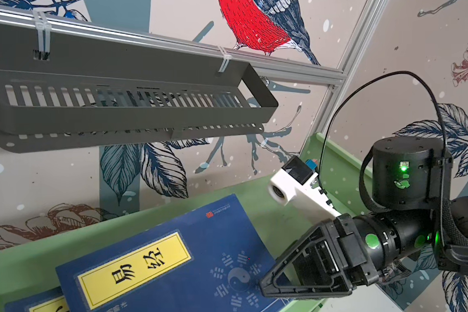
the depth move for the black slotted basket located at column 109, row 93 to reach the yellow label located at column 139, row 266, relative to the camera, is closer
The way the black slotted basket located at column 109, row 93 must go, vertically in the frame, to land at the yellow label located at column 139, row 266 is down.
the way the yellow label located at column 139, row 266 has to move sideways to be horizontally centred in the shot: right.
